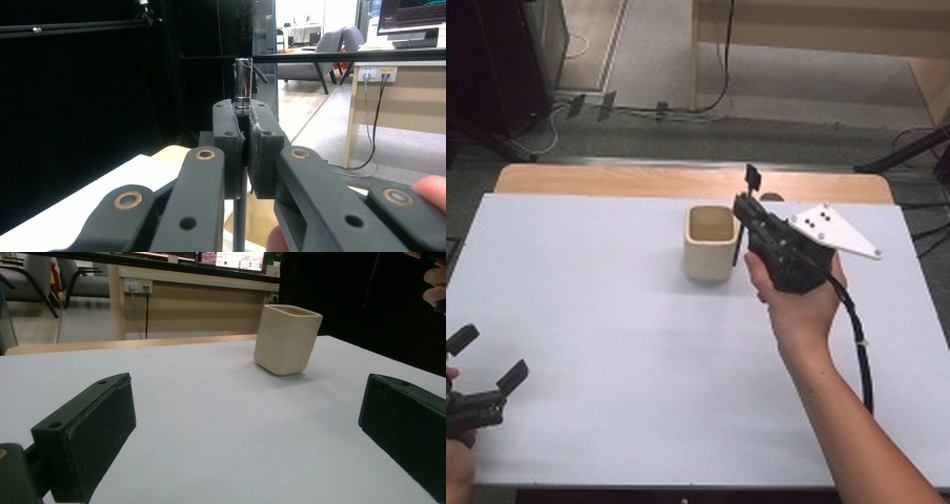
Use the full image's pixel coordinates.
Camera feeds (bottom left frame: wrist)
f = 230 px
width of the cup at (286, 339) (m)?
0.098 m
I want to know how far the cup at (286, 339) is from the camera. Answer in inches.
14.2 in
